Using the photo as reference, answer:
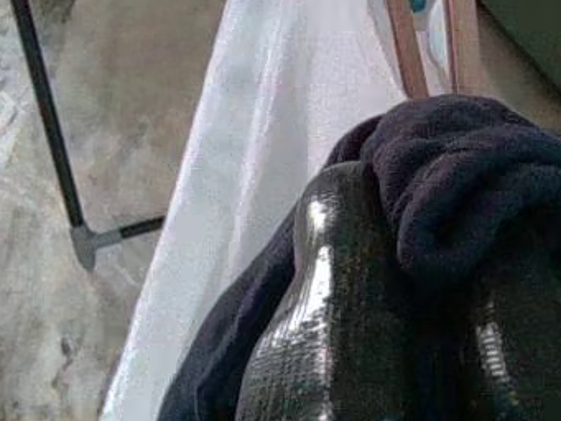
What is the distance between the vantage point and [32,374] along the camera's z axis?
790 mm

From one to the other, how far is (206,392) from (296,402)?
0.058 meters

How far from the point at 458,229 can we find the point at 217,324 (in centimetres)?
6.3

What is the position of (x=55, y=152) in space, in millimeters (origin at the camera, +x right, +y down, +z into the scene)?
(-251, -67, 785)

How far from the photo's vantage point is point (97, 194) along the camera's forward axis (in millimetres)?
930

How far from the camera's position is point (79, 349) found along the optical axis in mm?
809

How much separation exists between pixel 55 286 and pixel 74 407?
15.3 centimetres

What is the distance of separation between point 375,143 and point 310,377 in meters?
0.037

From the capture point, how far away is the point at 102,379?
2.599 feet

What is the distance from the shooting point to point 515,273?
0.064 meters

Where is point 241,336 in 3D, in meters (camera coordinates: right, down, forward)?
(-0.006, 0.020, 0.107)

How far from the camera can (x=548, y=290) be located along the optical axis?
2.48 inches

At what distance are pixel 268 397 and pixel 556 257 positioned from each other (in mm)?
35

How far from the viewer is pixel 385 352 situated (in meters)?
0.061

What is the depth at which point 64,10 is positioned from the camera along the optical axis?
3.698 ft

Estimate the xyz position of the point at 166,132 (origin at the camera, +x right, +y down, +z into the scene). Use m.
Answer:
(-0.164, -0.116, 1.004)

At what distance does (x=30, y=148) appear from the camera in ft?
3.171
